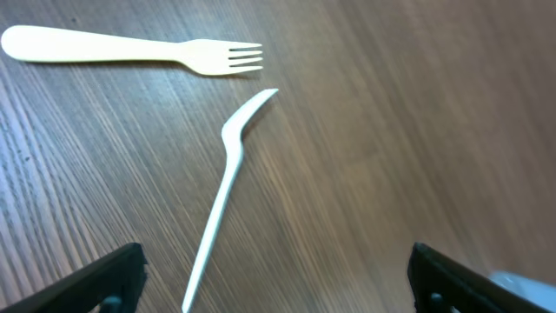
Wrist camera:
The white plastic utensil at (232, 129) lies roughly 13.1cm from the fingertips.
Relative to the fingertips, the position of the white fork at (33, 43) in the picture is higher.
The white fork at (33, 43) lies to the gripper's left.
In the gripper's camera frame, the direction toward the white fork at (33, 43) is up.
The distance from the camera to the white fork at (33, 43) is 17.7cm.
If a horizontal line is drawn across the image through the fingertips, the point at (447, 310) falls below it.
